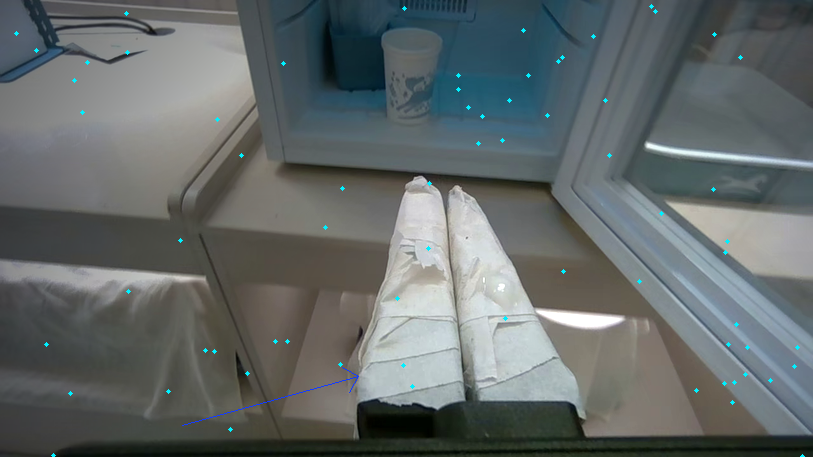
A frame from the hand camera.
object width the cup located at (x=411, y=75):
59 millimetres
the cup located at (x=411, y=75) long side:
114 millimetres
